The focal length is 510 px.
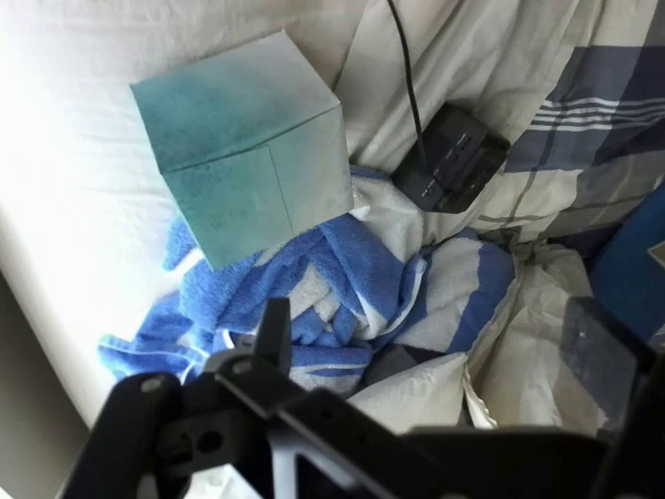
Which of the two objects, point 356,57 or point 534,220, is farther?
point 534,220

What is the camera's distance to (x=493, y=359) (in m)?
0.633

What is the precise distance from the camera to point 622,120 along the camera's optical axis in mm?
580

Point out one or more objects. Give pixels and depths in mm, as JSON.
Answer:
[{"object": "tissue box", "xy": [244, 149], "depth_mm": 319}, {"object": "pale pillow", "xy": [530, 361], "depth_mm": 585}, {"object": "crumpled towel", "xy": [337, 278], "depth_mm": 566}]

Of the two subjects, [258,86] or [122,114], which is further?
[122,114]

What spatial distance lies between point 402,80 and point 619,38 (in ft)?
0.804

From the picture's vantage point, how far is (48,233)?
50.8cm

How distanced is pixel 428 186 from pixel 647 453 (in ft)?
1.419

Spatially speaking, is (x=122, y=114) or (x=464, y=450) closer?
(x=464, y=450)

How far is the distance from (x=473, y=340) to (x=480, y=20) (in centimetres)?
38.5

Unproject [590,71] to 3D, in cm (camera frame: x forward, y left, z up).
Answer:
(52.3, -26.5, 18.3)

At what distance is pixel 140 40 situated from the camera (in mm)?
392

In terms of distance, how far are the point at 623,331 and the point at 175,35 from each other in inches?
14.89

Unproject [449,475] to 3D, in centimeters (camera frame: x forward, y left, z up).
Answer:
(7.4, -1.7, -3.3)

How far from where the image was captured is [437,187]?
1.625 ft

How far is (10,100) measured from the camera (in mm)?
407

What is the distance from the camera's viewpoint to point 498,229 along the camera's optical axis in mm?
662

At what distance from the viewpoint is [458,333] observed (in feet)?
2.145
